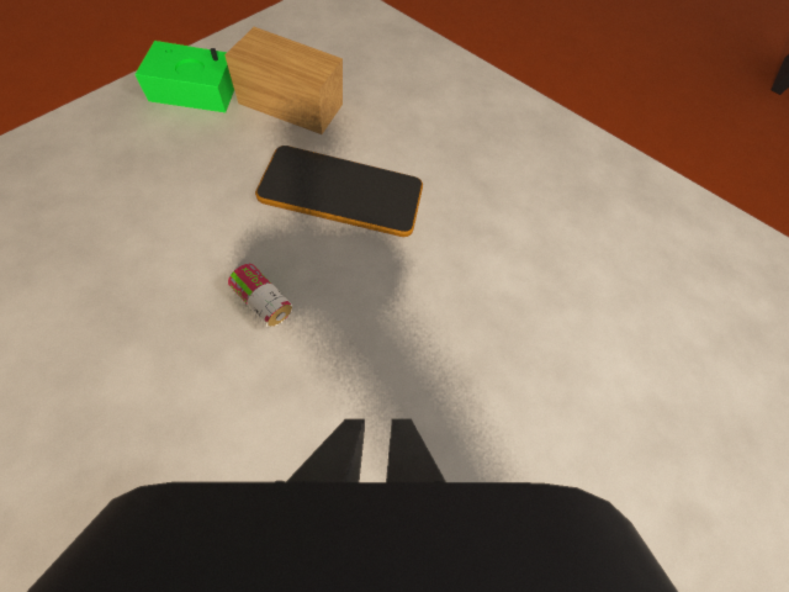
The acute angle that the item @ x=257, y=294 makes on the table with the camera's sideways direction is 44 degrees.
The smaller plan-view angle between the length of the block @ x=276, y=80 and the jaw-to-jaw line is 20 degrees.
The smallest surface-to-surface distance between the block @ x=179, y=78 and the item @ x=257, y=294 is 8.1 inches.
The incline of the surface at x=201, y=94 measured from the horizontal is 90 degrees.
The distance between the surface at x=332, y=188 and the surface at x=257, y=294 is 5.4 inches.
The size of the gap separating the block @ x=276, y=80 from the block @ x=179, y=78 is 0.4 inches.
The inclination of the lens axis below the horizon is 63 degrees.
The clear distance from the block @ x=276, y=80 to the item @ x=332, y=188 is 1.3 inches.
